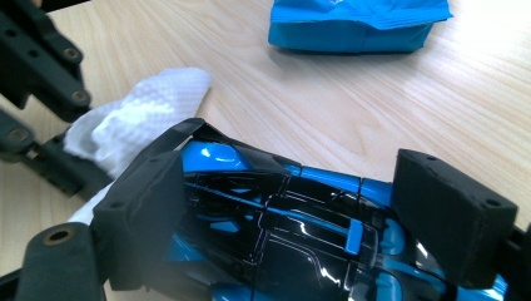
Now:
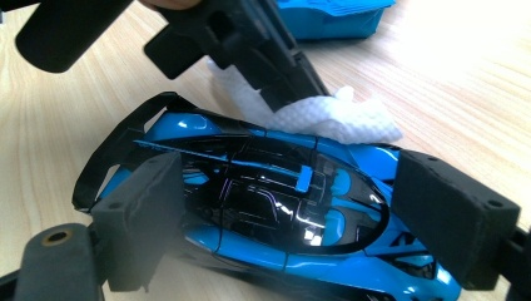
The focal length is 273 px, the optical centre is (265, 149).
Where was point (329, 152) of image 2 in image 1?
[376, 198]
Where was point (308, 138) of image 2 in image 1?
[351, 180]
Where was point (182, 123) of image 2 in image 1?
[208, 153]
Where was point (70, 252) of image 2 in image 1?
on the gripper
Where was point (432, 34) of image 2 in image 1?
[490, 49]
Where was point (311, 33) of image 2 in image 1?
[350, 46]
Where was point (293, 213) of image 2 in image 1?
[341, 280]
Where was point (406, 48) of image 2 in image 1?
[459, 65]
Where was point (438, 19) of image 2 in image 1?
[497, 31]
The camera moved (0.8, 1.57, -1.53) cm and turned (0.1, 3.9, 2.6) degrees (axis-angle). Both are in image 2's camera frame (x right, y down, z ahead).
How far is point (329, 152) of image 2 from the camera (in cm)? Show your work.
In image 1: (376, 198)
Lens distortion: small
Without the rotation = (376, 198) rotated by (-0.1, -3.9, -2.6) degrees = (357, 193)
Shift in y = 193 − 152 = 41 px
Pixels from centre = 193 − 149 = 44 px
Depth = (focal length × move down − pixels from centre × move ahead) / shift = (273 × 1.57 − 44 × (-1.53)) / 41 = (428.61 − (-67.32)) / 41 = 495.93 / 41 = 12.1 cm
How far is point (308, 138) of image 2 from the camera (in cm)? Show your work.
In image 1: (351, 180)
Lens distortion: small
Without the rotation = (351, 180) rotated by (-0.1, -3.9, -2.6) degrees = (332, 176)
Shift in y = 176 − 138 = 38 px
Pixels from centre = 176 − 149 = 27 px
Depth = (focal length × move down − pixels from centre × move ahead) / shift = (273 × 1.57 − 27 × (-1.53)) / 38 = (428.61 − (-41.31)) / 38 = 469.92 / 38 = 12.4 cm
